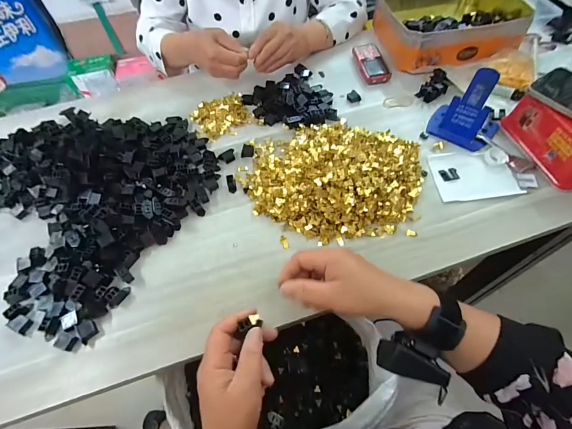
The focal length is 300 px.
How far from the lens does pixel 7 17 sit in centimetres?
124.3

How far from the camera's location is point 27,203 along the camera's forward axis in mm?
481

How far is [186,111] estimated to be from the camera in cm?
61.7

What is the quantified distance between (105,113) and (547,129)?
0.765 m

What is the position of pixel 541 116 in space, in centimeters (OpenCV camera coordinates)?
(38.3, -14.6, 45.0)

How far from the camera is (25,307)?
0.389 metres

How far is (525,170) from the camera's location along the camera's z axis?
46.5cm

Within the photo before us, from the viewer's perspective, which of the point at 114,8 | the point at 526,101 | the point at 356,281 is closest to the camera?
the point at 356,281

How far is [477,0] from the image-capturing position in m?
0.721

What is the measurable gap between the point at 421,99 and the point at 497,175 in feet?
0.681

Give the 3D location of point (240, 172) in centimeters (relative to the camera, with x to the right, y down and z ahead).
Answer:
(-7.7, -7.1, 50.7)

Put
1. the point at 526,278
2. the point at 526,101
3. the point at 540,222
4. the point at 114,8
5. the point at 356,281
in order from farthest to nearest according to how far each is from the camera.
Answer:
the point at 114,8, the point at 526,278, the point at 526,101, the point at 540,222, the point at 356,281

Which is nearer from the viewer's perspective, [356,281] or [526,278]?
[356,281]

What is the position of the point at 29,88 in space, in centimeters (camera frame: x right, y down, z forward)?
(-131.6, -64.6, 153.7)

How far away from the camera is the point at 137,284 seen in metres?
0.408

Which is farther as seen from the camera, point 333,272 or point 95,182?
point 95,182

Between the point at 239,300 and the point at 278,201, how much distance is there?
149mm

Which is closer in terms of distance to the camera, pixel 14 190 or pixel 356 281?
pixel 356 281

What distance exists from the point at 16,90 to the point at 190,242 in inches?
69.19

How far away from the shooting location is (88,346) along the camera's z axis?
1.191 ft

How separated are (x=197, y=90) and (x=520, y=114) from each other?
604 mm

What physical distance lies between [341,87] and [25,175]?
22.73 inches

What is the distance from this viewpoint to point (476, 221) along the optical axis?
42.5cm
